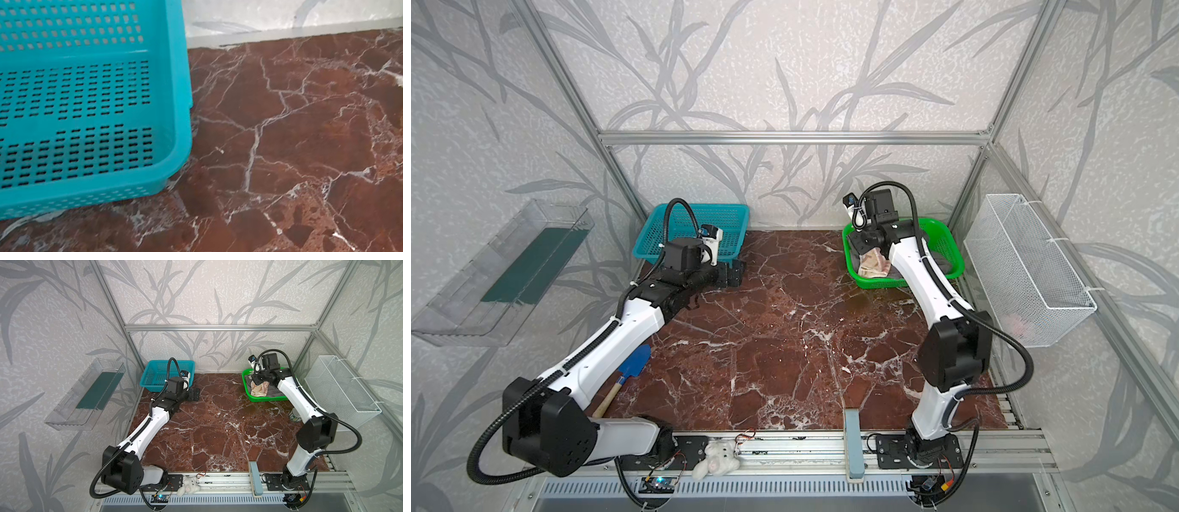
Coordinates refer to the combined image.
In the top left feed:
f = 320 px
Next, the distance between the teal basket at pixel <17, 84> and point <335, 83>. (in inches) around 15.6 in
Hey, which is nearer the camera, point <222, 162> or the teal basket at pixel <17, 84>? point <222, 162>
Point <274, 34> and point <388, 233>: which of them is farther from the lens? point <274, 34>
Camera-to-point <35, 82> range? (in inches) around 17.7 in
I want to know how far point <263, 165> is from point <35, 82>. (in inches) around 11.5 in
